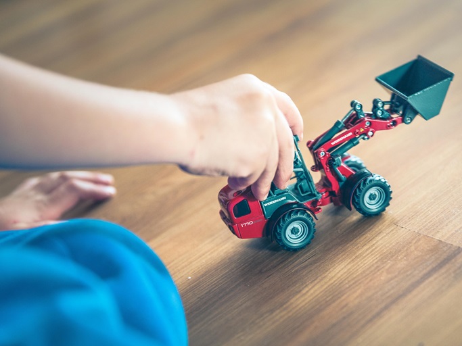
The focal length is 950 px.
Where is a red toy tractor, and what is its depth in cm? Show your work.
Pixel: (337, 163)
Endpoints: (242, 238), (449, 71)
Apparent span = sqrt((449 - 242)**2 + (238 - 71)**2) = 266 px
Physical span ~ 15.7 cm
Distance = focal length * physical span / apparent span = 950 * 15.7 / 266 = 56.1 cm
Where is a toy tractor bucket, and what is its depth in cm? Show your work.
Pixel: (417, 88)
Endpoints: (391, 94), (452, 79)
Apparent span = sqrt((452 - 391)**2 + (94 - 79)**2) = 63 px
Physical span ~ 3.7 cm
Distance = focal length * physical span / apparent span = 950 * 3.7 / 63 = 55.8 cm
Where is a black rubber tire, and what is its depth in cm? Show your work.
Pixel: (294, 230)
Endpoints: (278, 244), (311, 215)
Apparent span = sqrt((311 - 278)**2 + (244 - 215)**2) = 44 px
Physical span ~ 2.6 cm
Distance = focal length * physical span / apparent span = 950 * 2.6 / 44 = 56.1 cm
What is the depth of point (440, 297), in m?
0.513
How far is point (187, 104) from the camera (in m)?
0.467
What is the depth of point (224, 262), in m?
0.576
